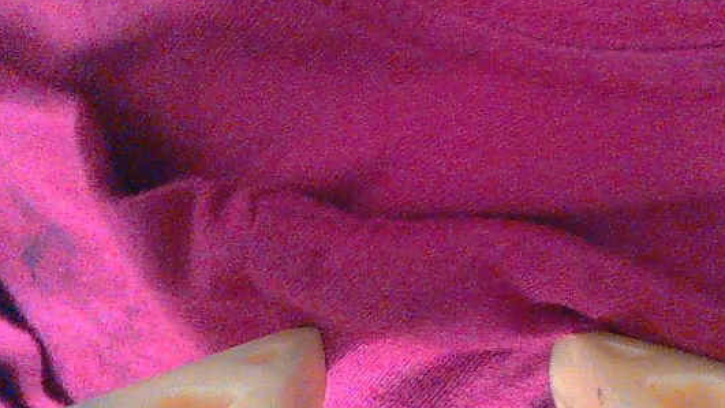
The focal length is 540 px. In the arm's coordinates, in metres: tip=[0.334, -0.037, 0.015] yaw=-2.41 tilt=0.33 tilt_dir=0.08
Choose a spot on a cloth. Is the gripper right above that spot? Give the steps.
Cloth: at (335, 82)
Going straight down, the gripper lands at: (444, 349)
Gap right in the image ≈ -0.019 m
Gap up in the image ≈ 0.046 m
Image right, in the arm's axes = (cos(yaw), sin(yaw)) = (cos(-2.41), sin(-2.41)) = (-0.744, -0.668)
Image up, in the arm's axes = (-sin(yaw), cos(yaw)) = (0.668, -0.744)
Move = gap right × image right + gap up × image up = -0.019 × (-0.744, -0.668) + 0.046 × (0.668, -0.744) = (0.045, -0.022) m
New position = tip + move = (0.334, -0.037) + (0.045, -0.022) = (0.379, -0.059) m
Distance to move = √(0.045² + (-0.022)²) = 0.050 m
Lined up (within 0.02 m)? 0.050 ≥ 0.02, so no
